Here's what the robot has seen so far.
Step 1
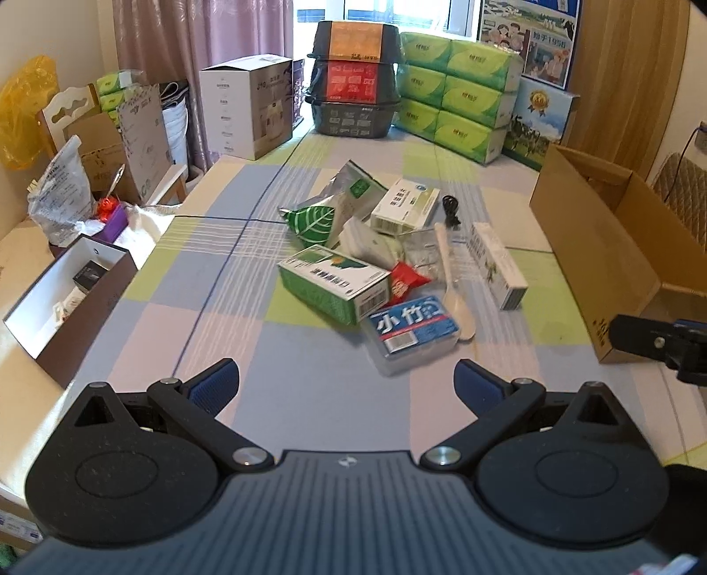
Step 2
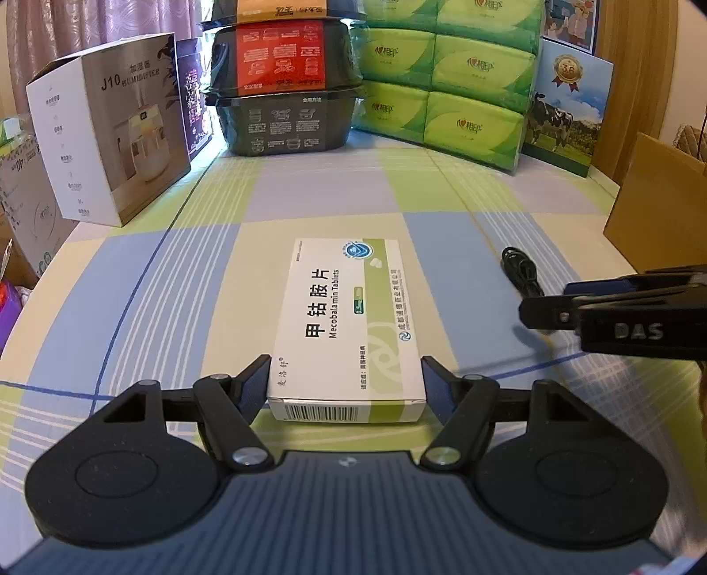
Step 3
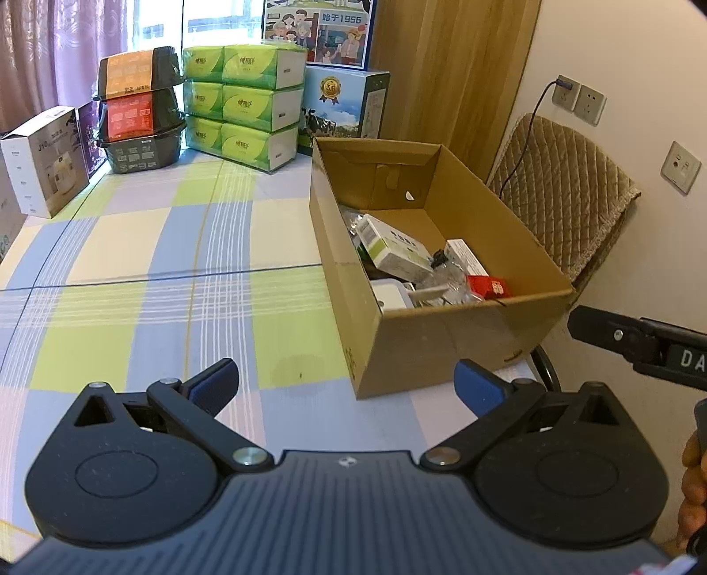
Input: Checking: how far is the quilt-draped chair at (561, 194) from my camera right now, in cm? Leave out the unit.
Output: 67.9
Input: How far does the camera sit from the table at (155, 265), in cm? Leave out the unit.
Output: 40.8
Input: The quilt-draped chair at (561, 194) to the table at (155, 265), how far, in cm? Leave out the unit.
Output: 87.1
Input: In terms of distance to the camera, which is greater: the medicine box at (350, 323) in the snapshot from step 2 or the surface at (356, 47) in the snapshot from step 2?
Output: surface at (356, 47) in the snapshot from step 2
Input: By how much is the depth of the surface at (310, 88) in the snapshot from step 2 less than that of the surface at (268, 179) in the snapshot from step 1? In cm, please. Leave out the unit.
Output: 20.3
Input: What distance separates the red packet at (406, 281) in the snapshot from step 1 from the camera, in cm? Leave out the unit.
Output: 33.8
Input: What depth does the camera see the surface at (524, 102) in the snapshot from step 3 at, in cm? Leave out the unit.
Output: 78.8
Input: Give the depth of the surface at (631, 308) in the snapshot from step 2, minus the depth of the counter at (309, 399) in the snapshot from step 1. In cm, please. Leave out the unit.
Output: -17.8
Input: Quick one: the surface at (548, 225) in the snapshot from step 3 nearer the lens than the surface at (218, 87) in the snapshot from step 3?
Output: no
